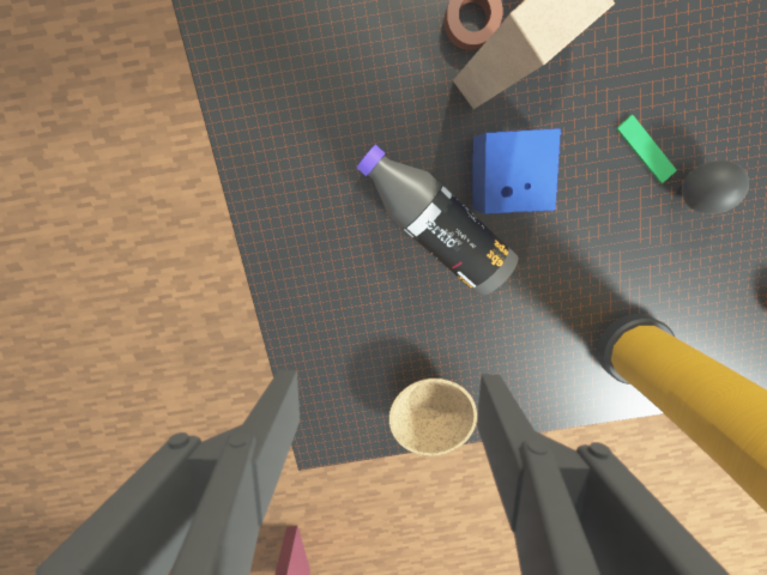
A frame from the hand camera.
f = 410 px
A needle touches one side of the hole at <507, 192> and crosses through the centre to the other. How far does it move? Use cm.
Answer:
1.2cm
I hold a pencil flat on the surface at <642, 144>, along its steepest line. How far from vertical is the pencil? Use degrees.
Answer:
90°
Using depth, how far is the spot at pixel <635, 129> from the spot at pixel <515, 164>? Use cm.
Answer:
15.7cm
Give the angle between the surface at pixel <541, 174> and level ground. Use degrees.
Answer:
0°
